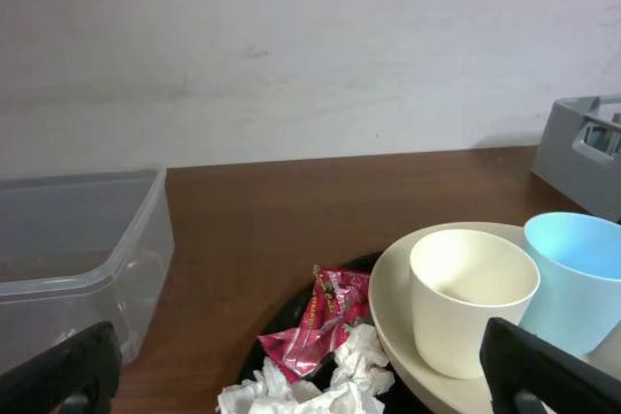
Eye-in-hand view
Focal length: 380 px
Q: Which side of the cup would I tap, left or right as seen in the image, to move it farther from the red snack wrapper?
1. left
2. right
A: 1
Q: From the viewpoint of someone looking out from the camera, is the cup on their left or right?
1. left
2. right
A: 2
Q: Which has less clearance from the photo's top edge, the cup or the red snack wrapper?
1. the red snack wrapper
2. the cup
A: 2
